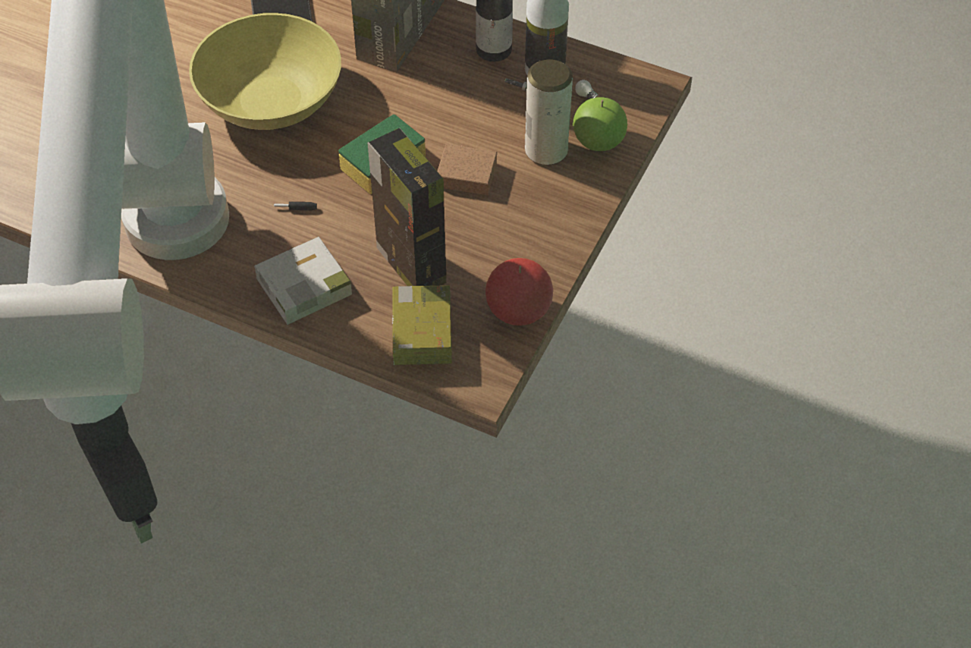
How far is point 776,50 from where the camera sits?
310.9cm

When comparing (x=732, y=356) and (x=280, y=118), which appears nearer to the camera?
(x=280, y=118)

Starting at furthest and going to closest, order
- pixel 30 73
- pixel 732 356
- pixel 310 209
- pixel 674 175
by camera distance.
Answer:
pixel 674 175, pixel 732 356, pixel 30 73, pixel 310 209

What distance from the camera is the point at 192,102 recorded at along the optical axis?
193.3 cm

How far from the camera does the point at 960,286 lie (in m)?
2.75

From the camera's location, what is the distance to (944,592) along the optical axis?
2381 mm

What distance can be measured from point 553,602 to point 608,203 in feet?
2.60

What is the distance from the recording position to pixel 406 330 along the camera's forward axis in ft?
5.51

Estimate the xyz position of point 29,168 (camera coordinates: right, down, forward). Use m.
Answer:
(-0.562, -0.192, 1.865)

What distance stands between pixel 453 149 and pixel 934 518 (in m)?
1.11

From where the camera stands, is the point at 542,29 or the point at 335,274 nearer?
the point at 335,274

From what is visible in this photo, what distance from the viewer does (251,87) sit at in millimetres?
1943

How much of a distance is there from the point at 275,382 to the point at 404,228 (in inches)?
39.68

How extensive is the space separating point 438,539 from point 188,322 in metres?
0.63

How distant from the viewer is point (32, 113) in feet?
6.30

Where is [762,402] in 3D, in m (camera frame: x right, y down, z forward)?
(0.474, 0.135, 2.594)

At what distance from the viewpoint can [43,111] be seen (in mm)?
1306
